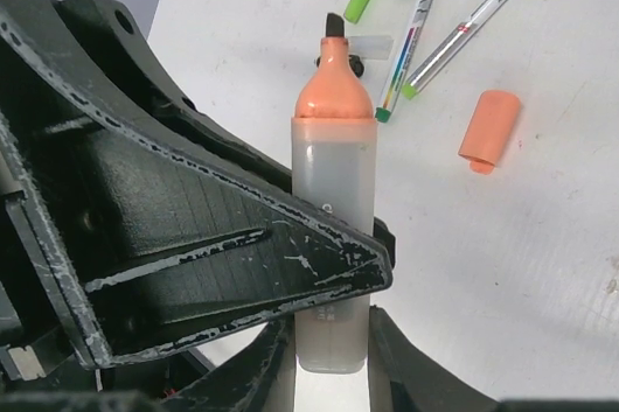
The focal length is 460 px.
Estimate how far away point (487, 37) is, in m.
0.278
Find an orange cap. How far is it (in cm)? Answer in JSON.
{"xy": [491, 127], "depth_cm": 25.4}
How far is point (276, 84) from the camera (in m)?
0.391
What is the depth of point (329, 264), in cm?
12.4
